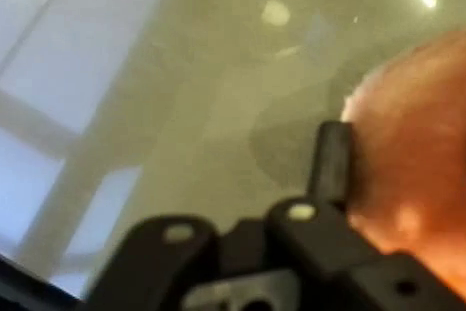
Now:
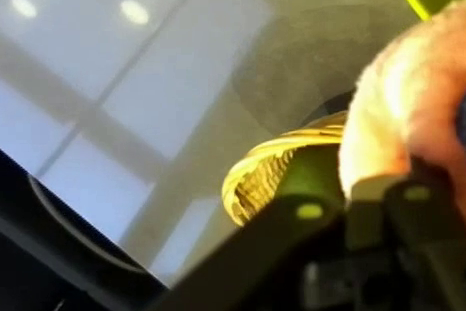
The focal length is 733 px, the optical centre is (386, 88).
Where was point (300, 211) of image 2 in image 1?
on the gripper
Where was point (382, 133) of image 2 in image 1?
moved
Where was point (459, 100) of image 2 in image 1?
moved
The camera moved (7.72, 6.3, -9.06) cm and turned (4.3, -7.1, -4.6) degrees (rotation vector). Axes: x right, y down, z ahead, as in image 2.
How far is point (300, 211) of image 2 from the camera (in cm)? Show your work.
Same point in image 1: it moves with the camera, so can't triangulate
Estimated depth ≈ 11.7 cm
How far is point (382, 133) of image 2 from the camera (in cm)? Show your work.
Same point in image 1: it moved, so can't triangulate
Estimated depth ≈ 15.6 cm
